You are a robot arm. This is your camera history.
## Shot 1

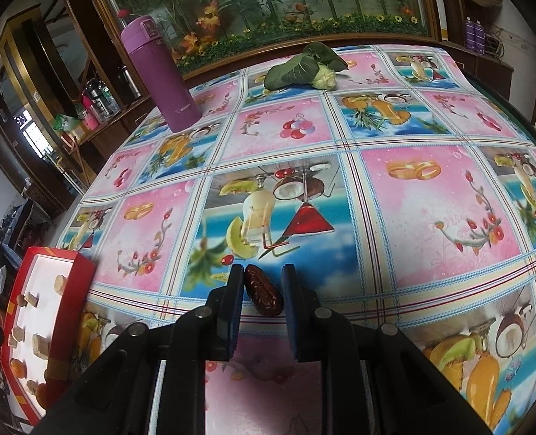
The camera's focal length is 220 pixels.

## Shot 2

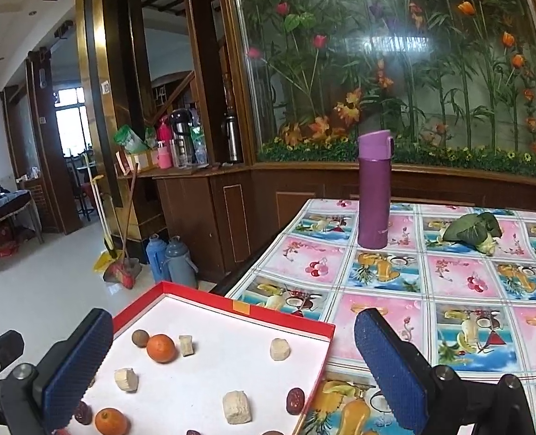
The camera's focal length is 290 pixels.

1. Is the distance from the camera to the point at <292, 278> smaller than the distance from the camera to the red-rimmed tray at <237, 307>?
No
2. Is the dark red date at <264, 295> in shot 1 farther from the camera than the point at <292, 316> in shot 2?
No
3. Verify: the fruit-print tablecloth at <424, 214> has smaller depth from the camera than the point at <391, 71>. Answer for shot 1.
Yes
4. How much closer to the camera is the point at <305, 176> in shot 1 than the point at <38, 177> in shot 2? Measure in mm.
2724 mm
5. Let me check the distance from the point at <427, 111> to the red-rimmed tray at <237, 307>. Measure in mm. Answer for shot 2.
1349 mm
